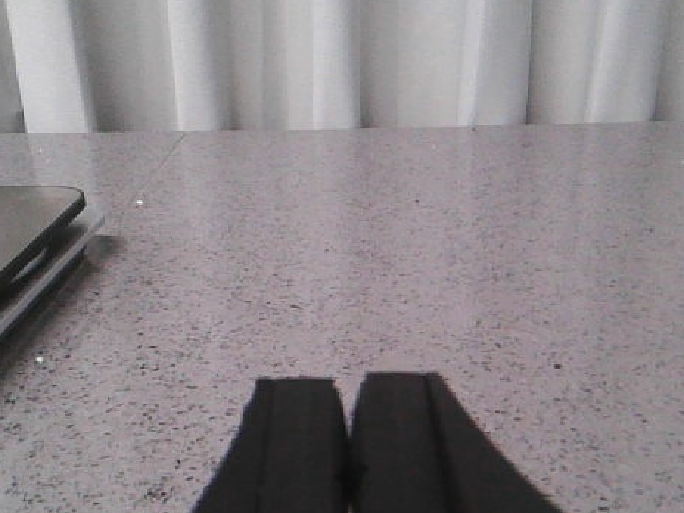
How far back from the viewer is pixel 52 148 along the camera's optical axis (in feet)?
2.098

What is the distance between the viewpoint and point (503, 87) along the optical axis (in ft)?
2.268

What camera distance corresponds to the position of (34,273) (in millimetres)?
353

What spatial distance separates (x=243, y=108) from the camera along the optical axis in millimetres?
716

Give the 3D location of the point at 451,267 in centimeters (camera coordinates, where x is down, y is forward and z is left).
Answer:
(0.6, 40.5, -6.1)

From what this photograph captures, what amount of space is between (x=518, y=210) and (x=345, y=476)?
41.7 cm

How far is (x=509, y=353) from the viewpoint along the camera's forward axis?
325mm

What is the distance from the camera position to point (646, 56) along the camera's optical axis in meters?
0.680

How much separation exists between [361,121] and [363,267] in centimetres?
33.4

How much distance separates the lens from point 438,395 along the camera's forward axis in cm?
10.0

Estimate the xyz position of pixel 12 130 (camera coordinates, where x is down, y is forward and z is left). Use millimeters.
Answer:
(-128, 730, 333)

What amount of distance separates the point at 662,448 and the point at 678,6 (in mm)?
542

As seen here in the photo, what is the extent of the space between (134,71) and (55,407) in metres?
0.485

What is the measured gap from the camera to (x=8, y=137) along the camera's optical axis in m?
0.672

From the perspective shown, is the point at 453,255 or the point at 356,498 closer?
the point at 356,498

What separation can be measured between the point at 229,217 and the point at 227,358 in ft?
0.574

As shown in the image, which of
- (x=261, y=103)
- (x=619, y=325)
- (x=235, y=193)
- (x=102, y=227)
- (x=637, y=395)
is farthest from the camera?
(x=261, y=103)

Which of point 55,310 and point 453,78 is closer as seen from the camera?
point 55,310

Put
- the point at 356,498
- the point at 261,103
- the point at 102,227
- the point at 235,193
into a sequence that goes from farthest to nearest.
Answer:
the point at 261,103 → the point at 235,193 → the point at 102,227 → the point at 356,498

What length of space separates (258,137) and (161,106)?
0.390 ft

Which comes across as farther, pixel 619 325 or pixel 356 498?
pixel 619 325

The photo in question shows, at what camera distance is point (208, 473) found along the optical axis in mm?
255

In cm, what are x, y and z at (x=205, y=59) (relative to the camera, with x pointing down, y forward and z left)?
(-18.4, 67.1, 12.7)
